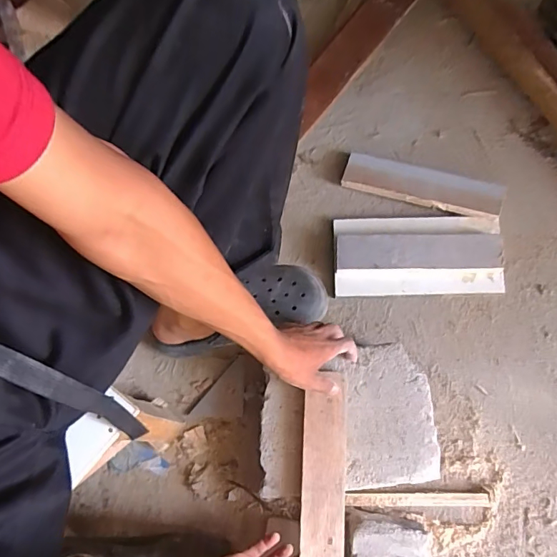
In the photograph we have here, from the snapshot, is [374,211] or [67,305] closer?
[67,305]

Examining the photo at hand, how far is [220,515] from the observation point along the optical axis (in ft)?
2.05

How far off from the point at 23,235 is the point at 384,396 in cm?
46.2

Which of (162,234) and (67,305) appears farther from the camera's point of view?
(67,305)

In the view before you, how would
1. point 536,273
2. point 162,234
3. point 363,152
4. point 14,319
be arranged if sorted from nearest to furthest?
point 162,234 < point 14,319 < point 536,273 < point 363,152

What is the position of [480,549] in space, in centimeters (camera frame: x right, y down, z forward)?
(29.2, 39.2, 56.9)

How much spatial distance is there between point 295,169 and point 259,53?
1.683 ft

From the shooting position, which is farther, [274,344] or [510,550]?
[510,550]

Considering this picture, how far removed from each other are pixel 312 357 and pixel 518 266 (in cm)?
41.8

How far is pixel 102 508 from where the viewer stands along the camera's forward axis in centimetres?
65.7

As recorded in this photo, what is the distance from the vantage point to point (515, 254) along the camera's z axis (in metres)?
0.73

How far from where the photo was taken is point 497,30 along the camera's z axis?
0.90m

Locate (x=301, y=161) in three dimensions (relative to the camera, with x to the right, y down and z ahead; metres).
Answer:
(0.045, -0.196, 0.836)

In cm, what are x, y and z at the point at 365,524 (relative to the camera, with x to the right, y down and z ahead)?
(11.6, 33.0, 54.3)

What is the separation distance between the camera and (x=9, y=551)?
1.176 ft

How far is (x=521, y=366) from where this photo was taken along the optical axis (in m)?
0.66

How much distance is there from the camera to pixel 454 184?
760mm

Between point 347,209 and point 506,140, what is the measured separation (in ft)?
1.02

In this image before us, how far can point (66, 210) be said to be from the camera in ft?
0.97

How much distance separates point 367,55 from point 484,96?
22.4 centimetres

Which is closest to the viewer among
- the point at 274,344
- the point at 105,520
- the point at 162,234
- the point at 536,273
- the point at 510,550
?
the point at 162,234

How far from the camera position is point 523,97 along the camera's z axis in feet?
2.74

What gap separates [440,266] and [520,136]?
1.004 ft
